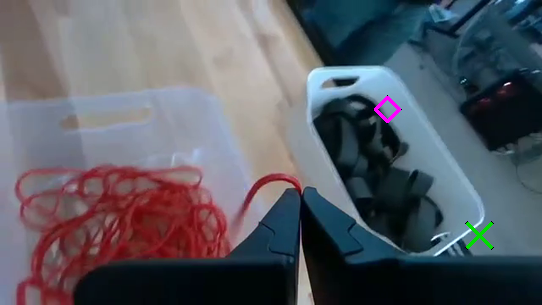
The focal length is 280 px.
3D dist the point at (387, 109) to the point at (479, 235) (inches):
75
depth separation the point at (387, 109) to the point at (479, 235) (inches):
55
